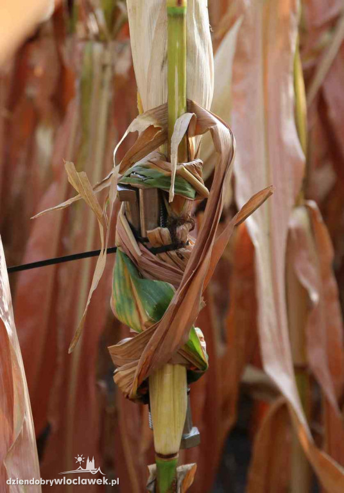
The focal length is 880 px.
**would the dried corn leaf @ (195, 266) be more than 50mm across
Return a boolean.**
false

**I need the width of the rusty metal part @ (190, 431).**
11mm

